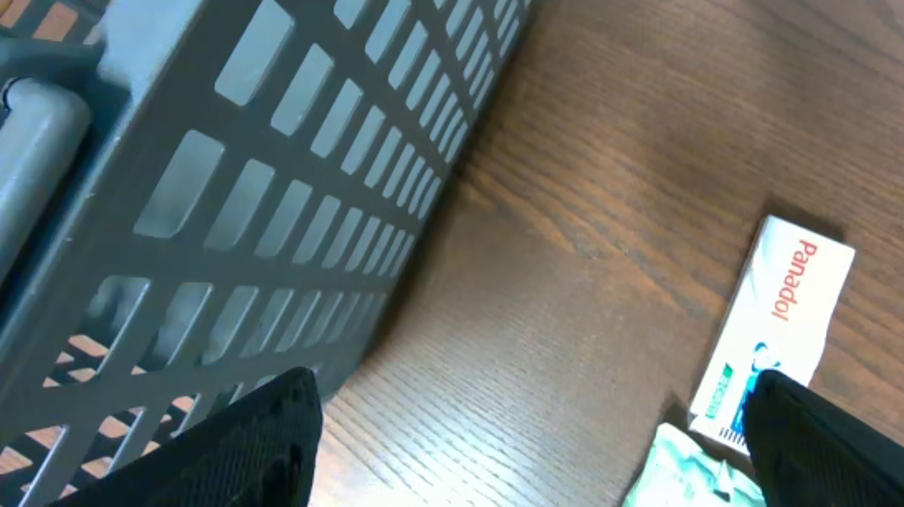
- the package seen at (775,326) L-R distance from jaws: 137mm to the right
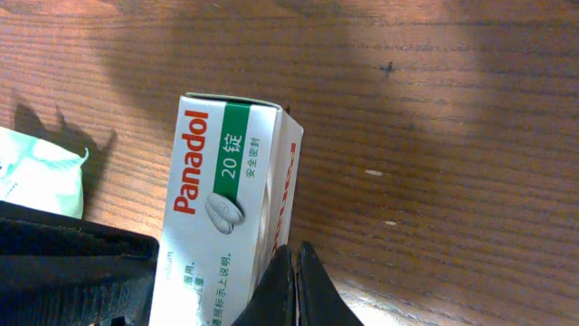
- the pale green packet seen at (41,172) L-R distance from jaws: 108mm to the left
